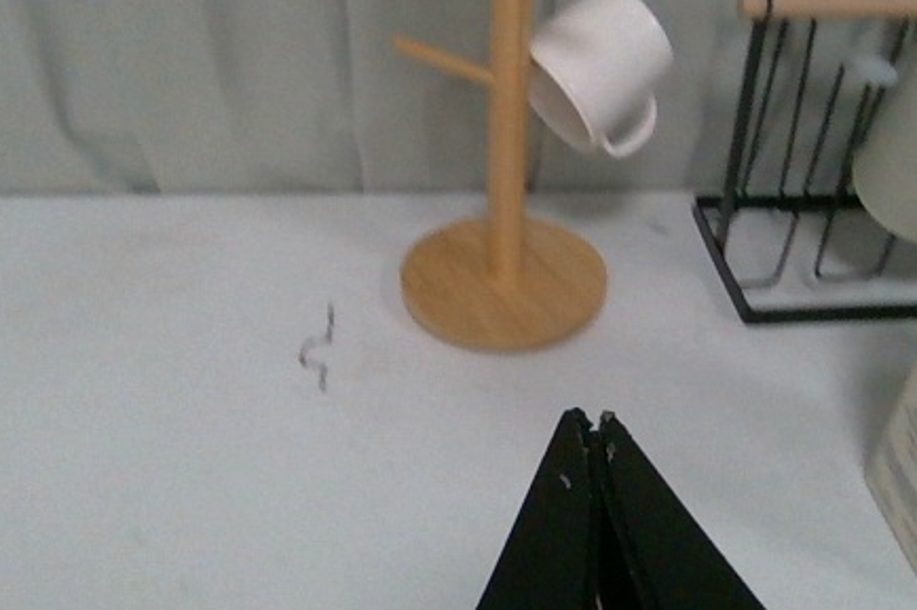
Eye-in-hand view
Input: I want to know how far the cup located at (603, 53) is from the camera.
A) 43.3 cm B) 217.7 cm C) 127.1 cm D) 74.2 cm
Output: A
Input: I'm curious how wide the cup located at (603, 53) is.
A) 8.0 cm B) 11.8 cm C) 25.8 cm D) 17.5 cm
Output: A
